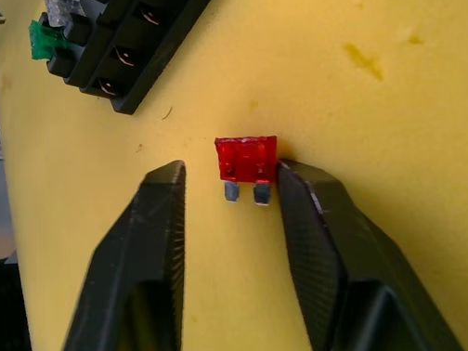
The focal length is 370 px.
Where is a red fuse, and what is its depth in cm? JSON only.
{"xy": [246, 159], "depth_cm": 9.4}
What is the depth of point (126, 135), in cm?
15.3
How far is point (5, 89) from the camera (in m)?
0.279
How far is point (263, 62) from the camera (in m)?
0.104
